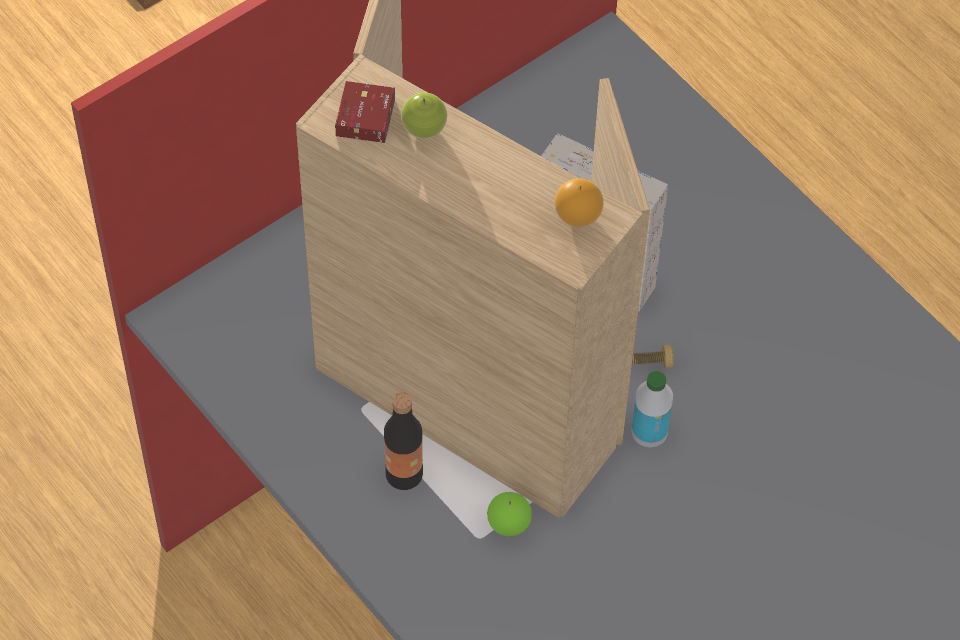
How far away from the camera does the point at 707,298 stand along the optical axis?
4.257 meters

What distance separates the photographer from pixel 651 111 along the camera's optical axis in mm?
4468

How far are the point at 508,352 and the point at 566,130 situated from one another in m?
0.821

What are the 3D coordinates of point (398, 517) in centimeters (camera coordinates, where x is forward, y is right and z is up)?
(402.5, -13.0, -31.4)

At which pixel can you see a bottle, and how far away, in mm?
(403, 445), 3933 mm

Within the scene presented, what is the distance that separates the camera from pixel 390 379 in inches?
158.71

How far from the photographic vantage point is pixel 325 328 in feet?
13.251

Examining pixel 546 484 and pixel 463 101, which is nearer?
pixel 546 484

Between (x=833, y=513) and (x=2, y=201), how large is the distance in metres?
2.148

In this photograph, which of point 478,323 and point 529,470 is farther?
point 529,470

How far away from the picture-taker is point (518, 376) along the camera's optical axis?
12.336 feet

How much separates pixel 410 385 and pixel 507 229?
554 millimetres

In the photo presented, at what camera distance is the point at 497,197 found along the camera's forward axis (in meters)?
3.551

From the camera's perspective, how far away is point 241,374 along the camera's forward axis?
416.5 centimetres

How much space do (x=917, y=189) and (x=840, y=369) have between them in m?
1.338

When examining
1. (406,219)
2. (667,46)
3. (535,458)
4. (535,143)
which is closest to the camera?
(406,219)

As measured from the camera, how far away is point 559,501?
398.3 centimetres

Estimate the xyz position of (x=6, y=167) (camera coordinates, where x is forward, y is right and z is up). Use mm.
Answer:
(5430, -1016, 327)
